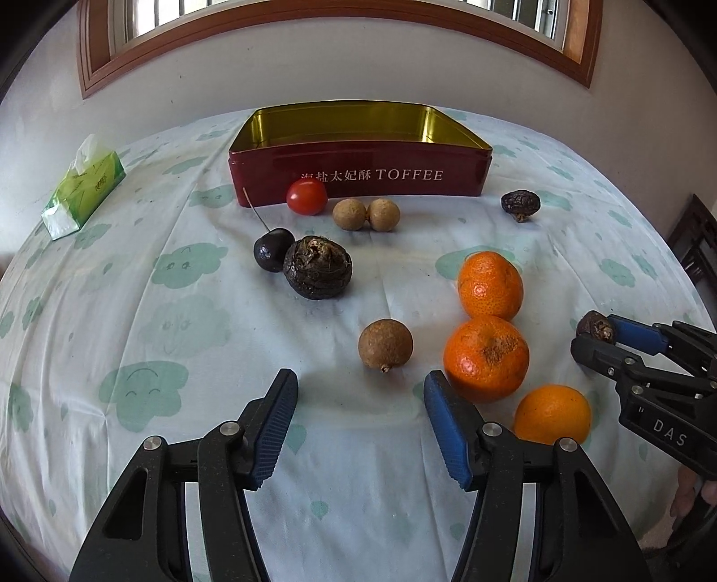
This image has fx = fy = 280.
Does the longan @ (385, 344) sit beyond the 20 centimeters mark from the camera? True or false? False
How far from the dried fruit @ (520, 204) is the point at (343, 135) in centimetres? Approximately 24 centimeters
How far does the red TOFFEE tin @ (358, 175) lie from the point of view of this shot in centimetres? Approximately 21 centimeters
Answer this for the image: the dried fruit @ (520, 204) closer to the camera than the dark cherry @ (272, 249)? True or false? False
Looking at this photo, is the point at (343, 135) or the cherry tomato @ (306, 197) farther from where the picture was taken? The point at (343, 135)
